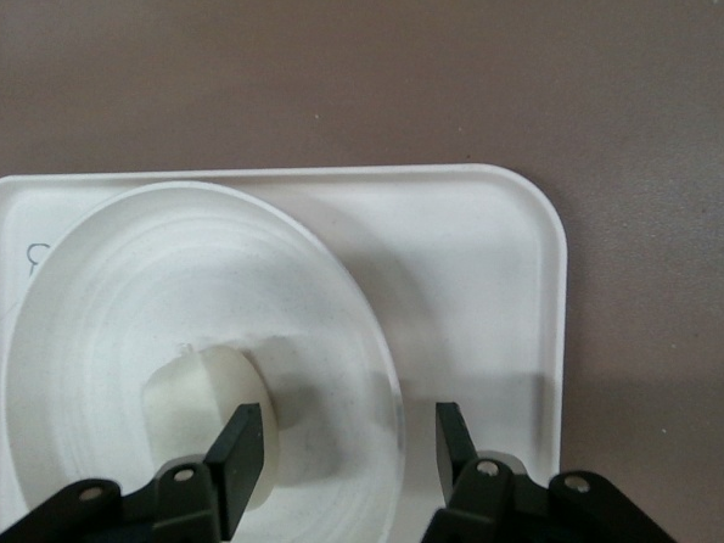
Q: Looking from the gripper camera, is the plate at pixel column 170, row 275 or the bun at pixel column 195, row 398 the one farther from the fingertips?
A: The plate
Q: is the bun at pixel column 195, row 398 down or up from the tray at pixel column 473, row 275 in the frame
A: Down
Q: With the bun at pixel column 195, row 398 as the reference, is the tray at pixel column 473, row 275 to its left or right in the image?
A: Right
